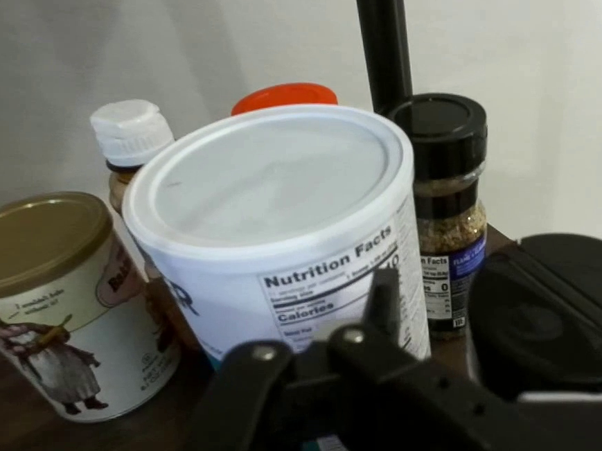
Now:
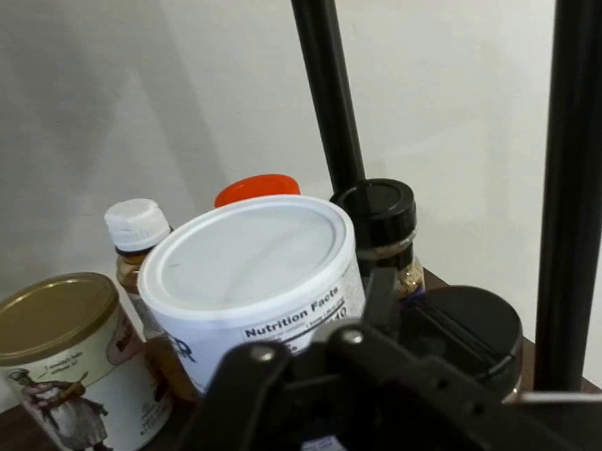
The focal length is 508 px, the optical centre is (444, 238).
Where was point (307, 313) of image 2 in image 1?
[349, 259]
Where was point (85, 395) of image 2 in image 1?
[70, 341]
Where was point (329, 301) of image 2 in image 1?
[379, 244]
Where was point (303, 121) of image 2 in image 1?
[340, 36]
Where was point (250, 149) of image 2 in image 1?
[278, 65]
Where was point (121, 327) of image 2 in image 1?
[115, 261]
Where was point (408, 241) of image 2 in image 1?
[474, 176]
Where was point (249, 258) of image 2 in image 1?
[272, 181]
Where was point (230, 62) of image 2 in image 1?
out of view
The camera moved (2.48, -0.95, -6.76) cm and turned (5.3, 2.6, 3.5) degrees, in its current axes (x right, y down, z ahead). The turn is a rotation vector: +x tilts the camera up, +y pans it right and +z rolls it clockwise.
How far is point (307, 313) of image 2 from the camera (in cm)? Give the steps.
Match in image 1: (349, 259)
Lens distortion: small
Corrected for the turn = (349, 259) rotated by (-5.3, -2.6, -3.5) degrees = (327, 313)
Shift in x = 327 - 307 = 20 px
Pixels from centre = 327 - 444 = -117 px
Depth = (focal length × move right - pixels from centre × move ahead) / shift = (508 × 2.48 - (-117) × (-6.76)) / 20 = (1259.84 - 790.92) / 20 = 468.92 / 20 = 23.4 cm
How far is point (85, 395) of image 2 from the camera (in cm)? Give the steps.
Match in image 1: (70, 341)
Lens distortion: small
Corrected for the turn = (70, 341) rotated by (-5.3, -2.6, -3.5) degrees = (32, 421)
Shift in x = 32 - 85 = -53 px
Pixels from centre = 32 - 444 = -412 px
Depth = (focal length × move right - pixels from centre × move ahead) / shift = (508 × 2.48 - (-412) × (-6.76)) / (-53) = (1259.84 - 2785.12) / (-53) = -1525.28 / (-53) = 28.8 cm
